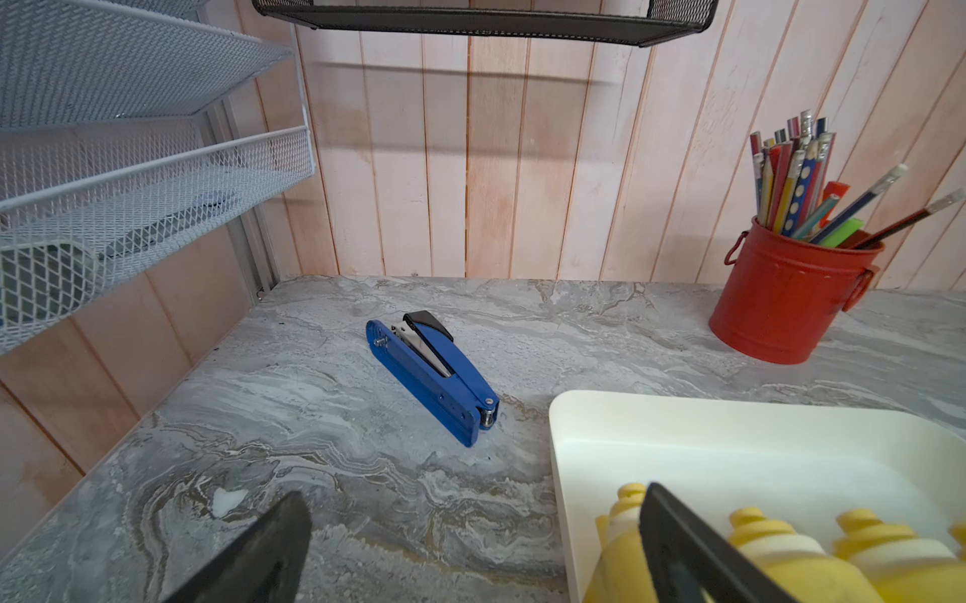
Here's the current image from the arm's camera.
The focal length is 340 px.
(1) How broad is the blue stapler near column 431, row 382? Give it in inches. Reply in plain English.
Solution: Maybe 2.1 inches.
(2) Can you see whether the grey marbled table near column 313, row 427 or the red cup near column 784, row 308 is farther from the camera? Reply in plain English.
Solution: The red cup is the more distant one.
(3) Not the pixel distance, the real one: how far is the blue stapler near column 431, row 382 from the yellow sharpeners near column 757, row 521? Give it in inches. Reply in plain English.
Solution: Around 7.8 inches.
